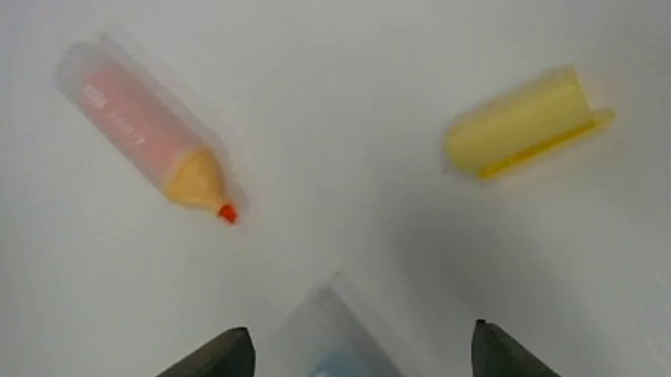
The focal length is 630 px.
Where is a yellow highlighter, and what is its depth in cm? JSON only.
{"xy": [534, 119], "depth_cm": 17.2}
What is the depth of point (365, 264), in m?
0.206
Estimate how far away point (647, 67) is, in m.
0.170
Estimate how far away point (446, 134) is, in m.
0.194
